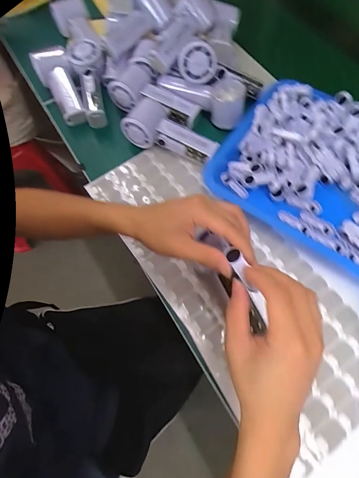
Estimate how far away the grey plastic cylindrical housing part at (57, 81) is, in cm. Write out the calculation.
Endpoints: (45, 49), (73, 126)
True span ≈ 14.5 cm
Span in the image = √((73 − 45)² + (126 − 49)²) = 82 px
Focal length ≈ 300 px
Distance = focal length × true span ÷ span in the image = 300 × 14.5 ÷ 82 = 53.0 cm
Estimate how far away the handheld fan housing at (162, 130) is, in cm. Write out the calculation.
Endpoints: (132, 109), (205, 161)
True span ≈ 14.5 cm
Span in the image = √((205 − 132)² + (161 − 109)²) = 90 px
Distance = focal length × true span ÷ span in the image = 300 × 14.5 ÷ 90 = 48.3 cm
